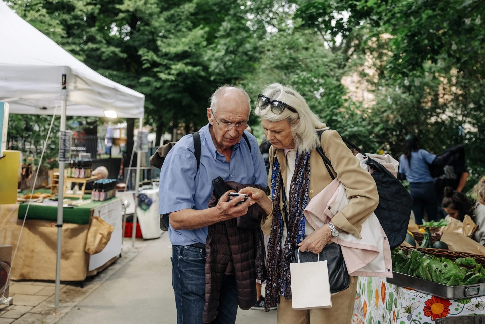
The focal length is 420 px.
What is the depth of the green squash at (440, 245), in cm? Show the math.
Endpoints: (432, 245), (448, 247)
Actual size ≈ 12.8 cm
Size in pixels = √((448 − 432)² + (247 − 245)²) = 16 px
Distance = focal length × actual size ÷ size in pixels = 420 × 12.8 ÷ 16 = 336.0 cm
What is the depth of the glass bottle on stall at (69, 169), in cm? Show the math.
Endpoints: (71, 160), (69, 177)
Actual size ≈ 25.3 cm
Size in pixels = √((71 − 69)² + (177 − 160)²) = 17 px
Distance = focal length × actual size ÷ size in pixels = 420 × 25.3 ÷ 17 = 625.1 cm
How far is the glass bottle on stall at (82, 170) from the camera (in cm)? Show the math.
Endpoints: (81, 161), (81, 178)
Actual size ≈ 25.0 cm
Size in pixels = 178 − 161 = 17 px
Distance = focal length × actual size ÷ size in pixels = 420 × 25.0 ÷ 17 = 617.6 cm
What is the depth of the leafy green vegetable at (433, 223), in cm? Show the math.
Endpoints: (421, 224), (447, 222)
Actual size ≈ 29.4 cm
Size in pixels = √((447 − 421)² + (224 − 222)²) = 26 px
Distance = focal length × actual size ÷ size in pixels = 420 × 29.4 ÷ 26 = 474.9 cm
